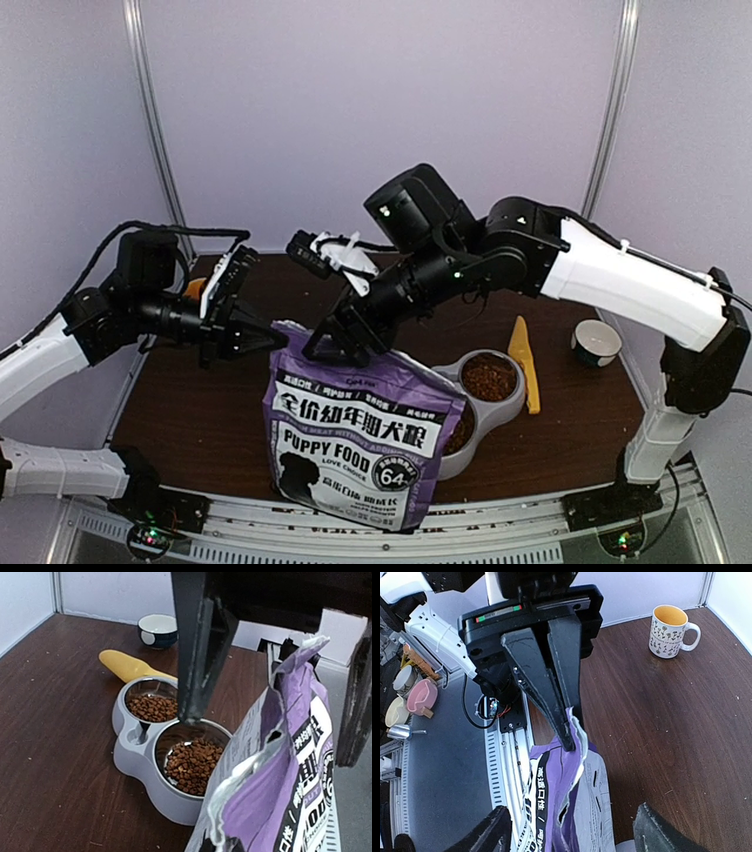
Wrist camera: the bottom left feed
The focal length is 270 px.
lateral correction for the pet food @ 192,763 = Left
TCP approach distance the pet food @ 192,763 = 28 cm
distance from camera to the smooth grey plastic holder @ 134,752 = 39 cm
